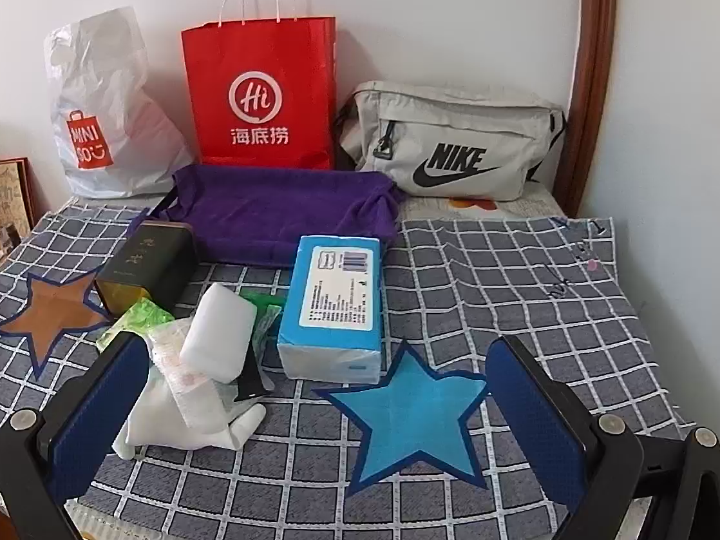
Which is the shorter object by length in real life, the white sponge block near <218, 337> or the white plastic bag near <118, 145>?
[A] the white sponge block [B] the white plastic bag

A

Which direction, right or left, would a robot push the red paper bag near <261, 78> to get it to the blue star near <415, 415>?
[A] left [B] right

B

Is the blue tissue pack near <329, 337> narrow enough to fit between the fingers when they open to 160mm?
[A] Yes [B] No

A

Toward which side of the frame must the blue tissue pack near <329, 337> be moved to get to the white plastic bag near <118, 145>? Select left or right.
[A] right [B] left

B

